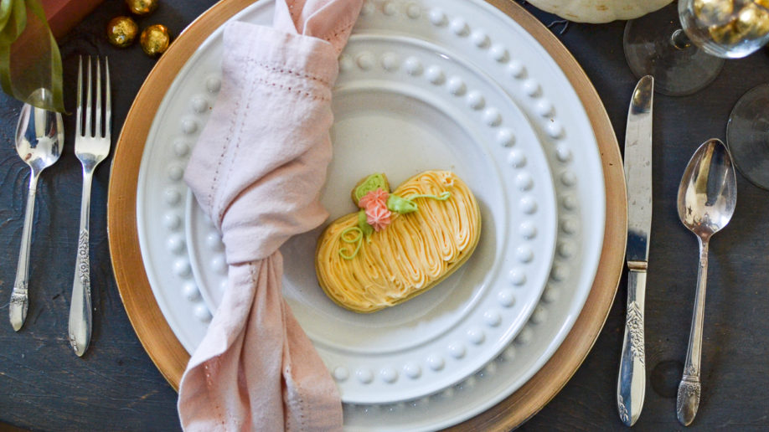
the pink linen napkin near (277,181) distance from lens - 53.5 centimetres
the silver spoon near (704,223) / the white dinner plate near (422,125) distance - 19.8 centimetres
camera-to-silver butter knife distance - 58.9 centimetres
the silver spoon near (704,223) camera range - 59.8 centimetres
